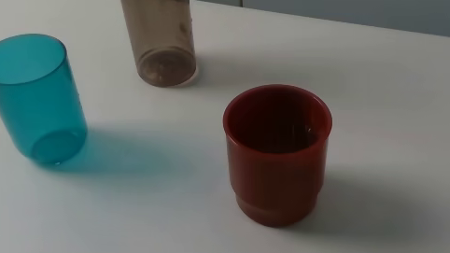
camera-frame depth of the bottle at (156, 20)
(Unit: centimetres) The bottle at (156, 20) sits about 53.3 centimetres away.
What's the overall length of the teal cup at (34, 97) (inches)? Around 4.4 inches, longest side.
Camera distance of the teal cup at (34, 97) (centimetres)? Somewhere near 45.5 centimetres.
